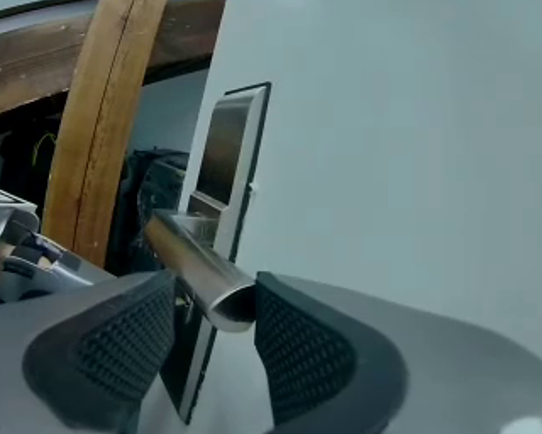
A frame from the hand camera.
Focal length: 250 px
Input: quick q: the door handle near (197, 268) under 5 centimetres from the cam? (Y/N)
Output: N
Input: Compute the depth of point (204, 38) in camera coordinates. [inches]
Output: It's about 26.1 inches away.
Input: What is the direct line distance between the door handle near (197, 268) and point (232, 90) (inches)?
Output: Somewhere around 7.1 inches.
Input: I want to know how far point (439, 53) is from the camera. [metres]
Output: Estimated at 0.101 metres.
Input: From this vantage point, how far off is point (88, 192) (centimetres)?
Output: I'd say 47.7 centimetres.
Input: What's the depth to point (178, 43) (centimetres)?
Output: Estimated at 61.0 centimetres.
